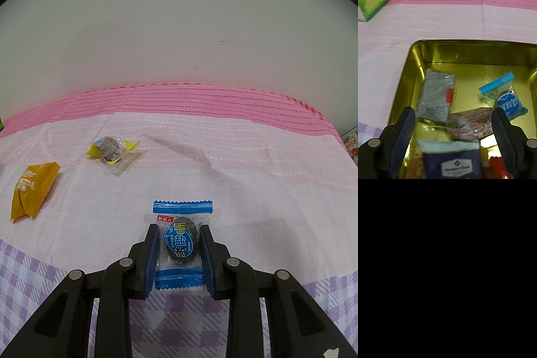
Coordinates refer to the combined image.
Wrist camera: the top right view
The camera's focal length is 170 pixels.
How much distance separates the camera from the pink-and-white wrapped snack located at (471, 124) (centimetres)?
I'd estimate 14.0cm.
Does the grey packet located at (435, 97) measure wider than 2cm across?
yep
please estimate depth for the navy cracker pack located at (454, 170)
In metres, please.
Around 0.129m.
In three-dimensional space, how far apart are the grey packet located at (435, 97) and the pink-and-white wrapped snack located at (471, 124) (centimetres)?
That's roughly 5.2cm.
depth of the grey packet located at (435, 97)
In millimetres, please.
About 176mm.
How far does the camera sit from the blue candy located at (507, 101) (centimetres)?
Approximately 17.0cm.
